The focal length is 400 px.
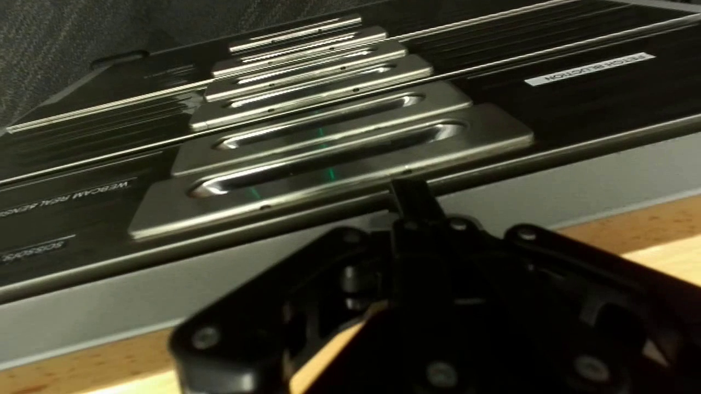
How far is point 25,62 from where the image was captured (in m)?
0.866

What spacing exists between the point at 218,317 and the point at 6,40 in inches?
42.39

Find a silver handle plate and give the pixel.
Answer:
[340,169]

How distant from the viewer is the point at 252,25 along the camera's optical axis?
2.959 ft

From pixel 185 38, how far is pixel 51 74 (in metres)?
0.306

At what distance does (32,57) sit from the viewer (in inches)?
33.96

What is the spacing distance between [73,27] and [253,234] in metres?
0.923

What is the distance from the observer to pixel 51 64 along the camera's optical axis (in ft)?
2.872

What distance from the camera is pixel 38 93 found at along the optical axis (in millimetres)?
902

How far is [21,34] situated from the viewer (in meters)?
0.836

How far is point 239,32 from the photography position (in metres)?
0.903

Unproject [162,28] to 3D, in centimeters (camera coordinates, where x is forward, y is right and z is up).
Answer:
(87.4, -41.9, 36.0)

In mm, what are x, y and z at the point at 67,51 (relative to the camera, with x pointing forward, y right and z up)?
(867, -621, 307)

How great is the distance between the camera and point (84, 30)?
0.852 meters
